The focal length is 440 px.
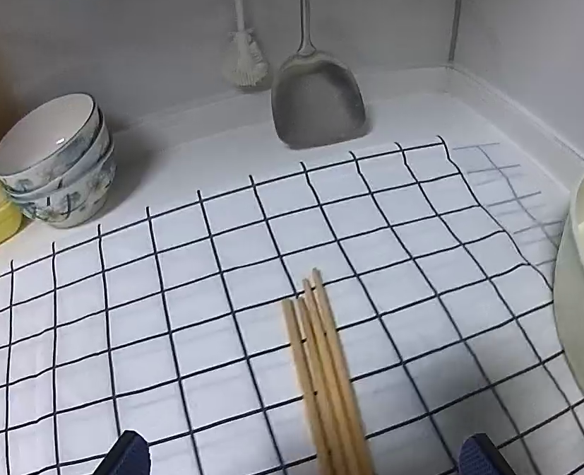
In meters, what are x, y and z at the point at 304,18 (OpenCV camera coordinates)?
(0.010, -0.216, 0.387)

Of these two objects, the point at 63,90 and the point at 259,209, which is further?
the point at 63,90

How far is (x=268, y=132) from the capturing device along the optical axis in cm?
48.2

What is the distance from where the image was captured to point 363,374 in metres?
0.261

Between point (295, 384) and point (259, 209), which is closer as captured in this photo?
point (295, 384)

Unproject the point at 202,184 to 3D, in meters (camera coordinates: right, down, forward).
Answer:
(-0.088, -0.054, 0.421)

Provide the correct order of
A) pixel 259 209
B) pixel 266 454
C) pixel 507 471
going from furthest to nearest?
pixel 259 209, pixel 266 454, pixel 507 471

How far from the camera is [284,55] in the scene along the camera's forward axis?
0.459m

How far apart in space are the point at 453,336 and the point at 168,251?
0.230 metres

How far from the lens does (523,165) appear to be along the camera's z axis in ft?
1.330

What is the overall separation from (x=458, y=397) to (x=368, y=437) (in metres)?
0.064

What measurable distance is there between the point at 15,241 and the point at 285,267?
29.6 centimetres

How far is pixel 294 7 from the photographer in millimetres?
427

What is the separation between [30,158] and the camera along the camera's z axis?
35.7 cm

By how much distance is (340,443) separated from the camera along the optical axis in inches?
8.92

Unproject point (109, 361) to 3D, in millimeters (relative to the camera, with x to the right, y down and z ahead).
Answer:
(-131, 83, 278)

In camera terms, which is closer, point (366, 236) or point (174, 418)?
point (174, 418)

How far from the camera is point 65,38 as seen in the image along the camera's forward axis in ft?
1.183

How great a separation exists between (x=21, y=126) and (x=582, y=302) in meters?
0.497

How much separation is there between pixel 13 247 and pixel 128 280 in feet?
0.553

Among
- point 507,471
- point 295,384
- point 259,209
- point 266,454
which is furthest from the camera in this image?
point 259,209

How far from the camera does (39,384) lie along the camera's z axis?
10.48 inches

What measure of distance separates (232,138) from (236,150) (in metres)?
0.027
